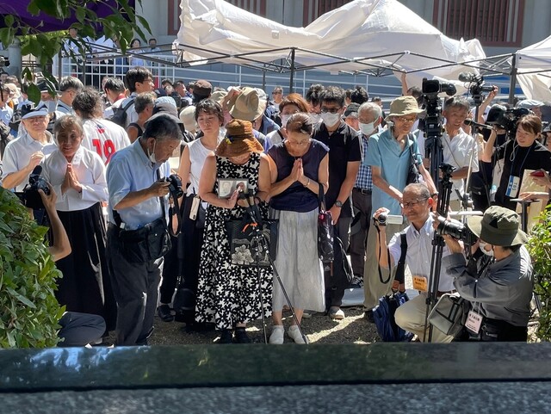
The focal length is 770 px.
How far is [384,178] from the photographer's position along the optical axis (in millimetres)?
6234

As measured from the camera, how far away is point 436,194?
218 inches

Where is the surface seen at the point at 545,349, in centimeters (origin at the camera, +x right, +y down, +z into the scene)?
(54, 29, 154)

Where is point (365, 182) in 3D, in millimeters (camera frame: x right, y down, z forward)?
(828, -230, 7051)

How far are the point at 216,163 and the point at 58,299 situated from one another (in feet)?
4.93

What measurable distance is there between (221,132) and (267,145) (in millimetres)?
416

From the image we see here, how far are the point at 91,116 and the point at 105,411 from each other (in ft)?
16.6

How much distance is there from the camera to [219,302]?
18.4ft

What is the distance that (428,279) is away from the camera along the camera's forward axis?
5.32 m

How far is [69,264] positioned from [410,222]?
8.44ft

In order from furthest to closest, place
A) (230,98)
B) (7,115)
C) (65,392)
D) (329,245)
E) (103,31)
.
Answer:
(7,115)
(230,98)
(329,245)
(103,31)
(65,392)

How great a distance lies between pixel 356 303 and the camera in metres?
6.86

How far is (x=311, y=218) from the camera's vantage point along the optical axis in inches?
223

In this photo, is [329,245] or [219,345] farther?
[329,245]

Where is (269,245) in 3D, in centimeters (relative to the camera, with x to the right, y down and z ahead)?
(-4, 27, 535)

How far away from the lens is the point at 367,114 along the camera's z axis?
7.35 m

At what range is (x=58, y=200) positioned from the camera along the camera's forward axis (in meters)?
5.32

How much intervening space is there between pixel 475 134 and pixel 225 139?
2.36 metres

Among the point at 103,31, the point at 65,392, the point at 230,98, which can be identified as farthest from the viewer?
the point at 230,98

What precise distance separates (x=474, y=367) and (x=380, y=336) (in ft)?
14.3

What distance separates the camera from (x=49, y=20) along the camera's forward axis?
424 centimetres

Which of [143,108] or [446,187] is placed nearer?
[446,187]

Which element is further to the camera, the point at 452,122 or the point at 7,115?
the point at 7,115
